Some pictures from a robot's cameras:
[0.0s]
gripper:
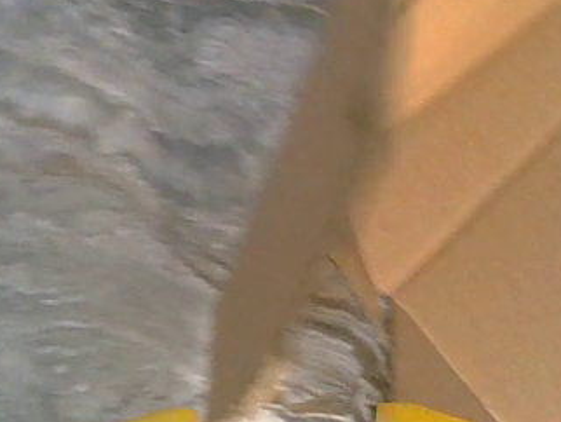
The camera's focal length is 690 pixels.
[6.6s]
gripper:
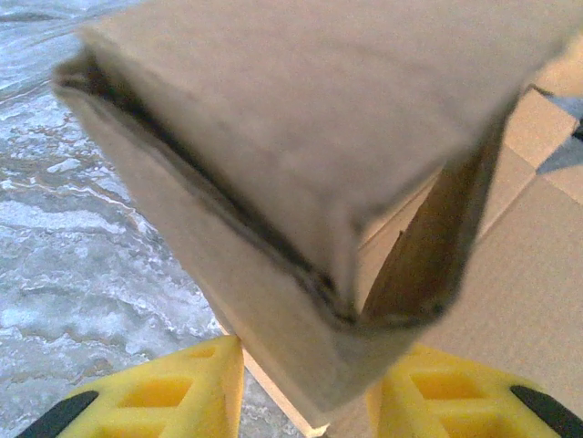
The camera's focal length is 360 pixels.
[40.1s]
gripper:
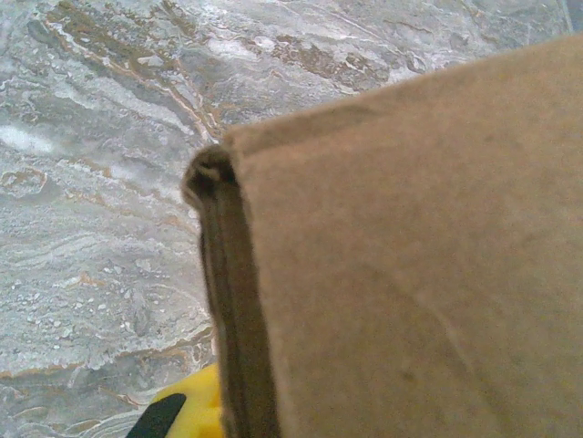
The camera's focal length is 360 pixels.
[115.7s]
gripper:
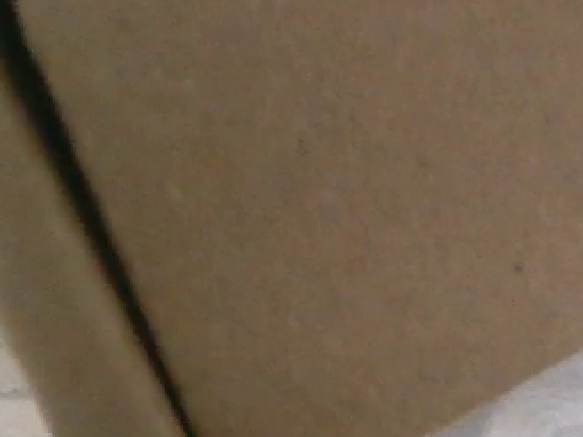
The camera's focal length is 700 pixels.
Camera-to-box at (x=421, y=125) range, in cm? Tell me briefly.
9.0 centimeters or so.
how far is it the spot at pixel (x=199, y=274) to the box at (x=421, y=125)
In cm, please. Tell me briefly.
Approximately 3.4 centimeters.
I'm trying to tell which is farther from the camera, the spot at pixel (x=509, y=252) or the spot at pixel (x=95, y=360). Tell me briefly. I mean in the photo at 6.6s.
the spot at pixel (x=509, y=252)
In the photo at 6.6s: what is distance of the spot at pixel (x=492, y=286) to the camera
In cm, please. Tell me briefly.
Close to 18.2 centimeters.
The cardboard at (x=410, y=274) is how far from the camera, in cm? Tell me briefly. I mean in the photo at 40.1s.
Approximately 5.3 centimeters.
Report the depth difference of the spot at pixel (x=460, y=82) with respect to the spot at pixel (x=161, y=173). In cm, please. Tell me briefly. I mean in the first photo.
About 5.6 centimeters.
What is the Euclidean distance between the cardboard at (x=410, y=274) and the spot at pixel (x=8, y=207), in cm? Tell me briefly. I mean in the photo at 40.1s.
Around 24.0 centimeters.
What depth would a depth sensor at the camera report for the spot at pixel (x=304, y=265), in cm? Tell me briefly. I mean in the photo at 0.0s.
20.6 centimeters.
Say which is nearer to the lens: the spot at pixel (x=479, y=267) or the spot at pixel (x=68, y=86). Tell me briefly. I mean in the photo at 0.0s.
The spot at pixel (x=68, y=86) sits closer.
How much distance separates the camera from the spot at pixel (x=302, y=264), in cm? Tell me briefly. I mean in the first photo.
The camera is 20.6 centimeters from the spot at pixel (x=302, y=264).
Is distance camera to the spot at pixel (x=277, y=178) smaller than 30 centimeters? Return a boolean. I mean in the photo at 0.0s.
True
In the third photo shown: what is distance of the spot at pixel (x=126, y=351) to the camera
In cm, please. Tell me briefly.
I'd estimate 22.3 centimeters.
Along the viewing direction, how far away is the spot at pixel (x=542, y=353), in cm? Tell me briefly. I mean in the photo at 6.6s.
16.6 centimeters.
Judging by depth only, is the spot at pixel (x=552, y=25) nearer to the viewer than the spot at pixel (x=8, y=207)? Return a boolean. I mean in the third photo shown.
False
